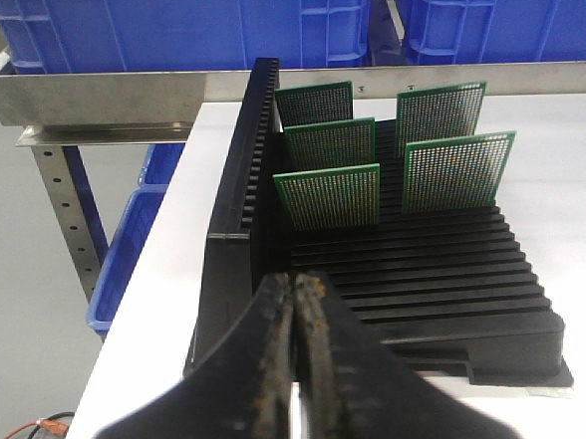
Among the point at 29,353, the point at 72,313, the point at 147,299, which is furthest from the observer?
the point at 72,313

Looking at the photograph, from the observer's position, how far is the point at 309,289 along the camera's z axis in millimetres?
108

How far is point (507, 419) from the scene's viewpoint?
25.3cm

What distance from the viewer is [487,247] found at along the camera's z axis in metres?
0.304

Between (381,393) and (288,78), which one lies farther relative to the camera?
(288,78)

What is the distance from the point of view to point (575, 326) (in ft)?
0.976

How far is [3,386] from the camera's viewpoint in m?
1.091

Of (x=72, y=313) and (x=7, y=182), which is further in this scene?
(x=7, y=182)

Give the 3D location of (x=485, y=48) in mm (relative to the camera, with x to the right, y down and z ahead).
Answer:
(215, -191, 539)

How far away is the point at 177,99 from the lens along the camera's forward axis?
574 millimetres

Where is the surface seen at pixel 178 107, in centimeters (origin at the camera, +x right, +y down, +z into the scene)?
(-13.7, -13.5, 58.2)

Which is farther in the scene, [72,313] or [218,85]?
[72,313]

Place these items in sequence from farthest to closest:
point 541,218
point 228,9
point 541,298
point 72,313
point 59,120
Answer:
point 72,313 → point 59,120 → point 228,9 → point 541,218 → point 541,298

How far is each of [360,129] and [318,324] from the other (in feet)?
0.816

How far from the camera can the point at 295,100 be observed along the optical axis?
14.83 inches

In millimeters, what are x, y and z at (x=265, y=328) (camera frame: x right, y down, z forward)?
(-5, 20, 92)

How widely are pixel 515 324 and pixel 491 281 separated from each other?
32mm

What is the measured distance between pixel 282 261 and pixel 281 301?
0.211 m

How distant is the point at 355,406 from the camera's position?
64 mm

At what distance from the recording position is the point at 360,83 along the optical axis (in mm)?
559

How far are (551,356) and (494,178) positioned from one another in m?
0.110

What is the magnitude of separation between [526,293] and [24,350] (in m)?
1.199

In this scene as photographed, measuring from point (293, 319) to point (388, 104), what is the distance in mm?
480
